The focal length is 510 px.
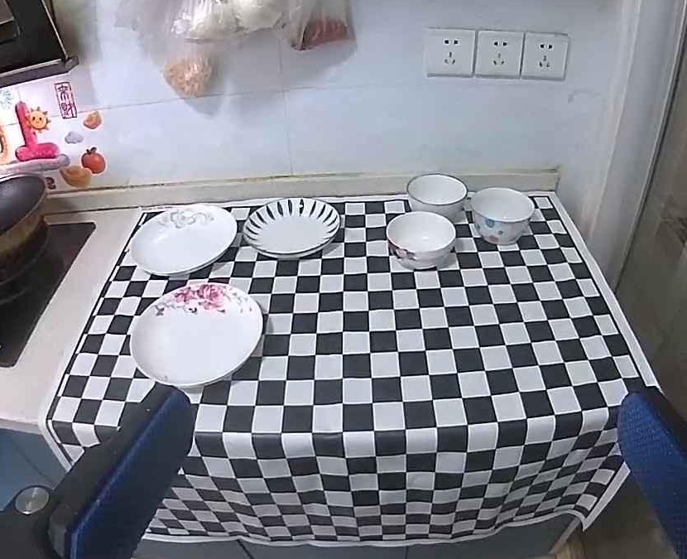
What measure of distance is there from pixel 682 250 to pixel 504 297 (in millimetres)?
310

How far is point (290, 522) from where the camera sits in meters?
0.732

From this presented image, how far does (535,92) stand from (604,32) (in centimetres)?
17.6

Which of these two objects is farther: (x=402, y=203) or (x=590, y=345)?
(x=402, y=203)

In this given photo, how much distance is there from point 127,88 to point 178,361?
532 mm

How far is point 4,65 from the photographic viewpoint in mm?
736

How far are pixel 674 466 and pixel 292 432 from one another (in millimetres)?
563

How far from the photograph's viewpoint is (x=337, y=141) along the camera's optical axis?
939 millimetres

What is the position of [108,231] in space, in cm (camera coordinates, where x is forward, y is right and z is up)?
(96.5, -48.2, 9.0)

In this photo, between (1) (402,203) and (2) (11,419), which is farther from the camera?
(1) (402,203)

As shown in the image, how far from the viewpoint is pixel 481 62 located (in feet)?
2.679

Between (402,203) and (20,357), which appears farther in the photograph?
(402,203)

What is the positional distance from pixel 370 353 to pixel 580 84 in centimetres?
62.4

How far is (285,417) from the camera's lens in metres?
0.624

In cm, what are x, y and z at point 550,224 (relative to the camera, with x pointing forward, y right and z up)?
(88.8, 38.2, 9.9)

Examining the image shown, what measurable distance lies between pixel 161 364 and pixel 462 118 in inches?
26.21

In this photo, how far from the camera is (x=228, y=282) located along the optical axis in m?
0.827

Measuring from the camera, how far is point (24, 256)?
79.8 cm

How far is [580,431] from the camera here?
591mm

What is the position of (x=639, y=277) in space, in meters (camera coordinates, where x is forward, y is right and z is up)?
(0.838, 0.546, -0.004)

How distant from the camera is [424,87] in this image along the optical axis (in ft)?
2.806
